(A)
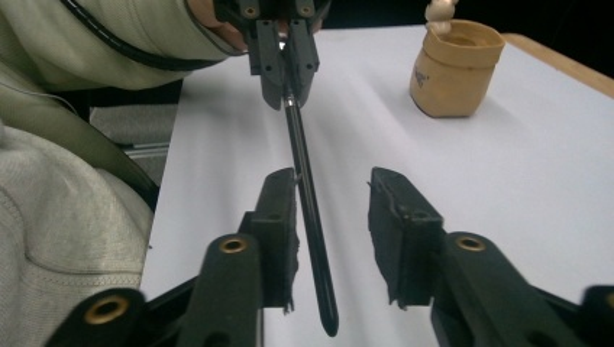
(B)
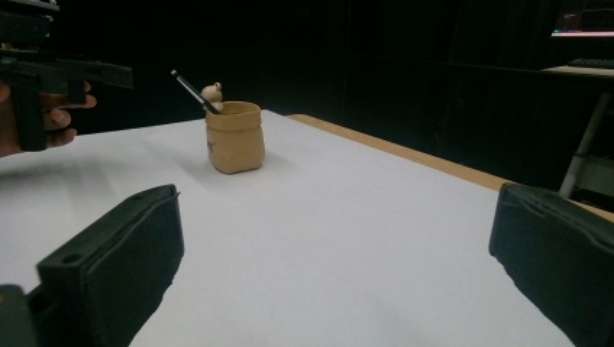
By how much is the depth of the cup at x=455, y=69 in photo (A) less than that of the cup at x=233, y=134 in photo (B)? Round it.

9 centimetres

